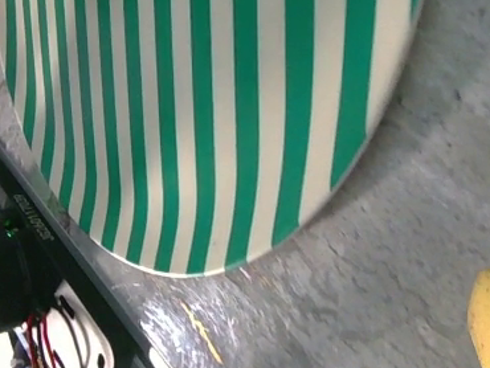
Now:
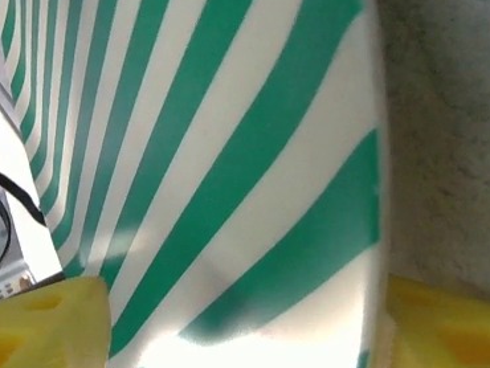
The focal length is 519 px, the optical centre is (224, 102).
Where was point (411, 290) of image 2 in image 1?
on the gripper
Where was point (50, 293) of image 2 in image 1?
on the gripper
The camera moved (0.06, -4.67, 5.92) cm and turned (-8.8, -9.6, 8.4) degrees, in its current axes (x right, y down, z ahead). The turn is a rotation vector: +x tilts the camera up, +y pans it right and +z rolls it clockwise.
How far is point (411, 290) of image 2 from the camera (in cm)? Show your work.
In image 1: it moves with the camera, so can't triangulate
Depth ≈ 8.2 cm
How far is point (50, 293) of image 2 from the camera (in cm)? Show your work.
In image 1: it moves with the camera, so can't triangulate
Depth ≈ 8.3 cm
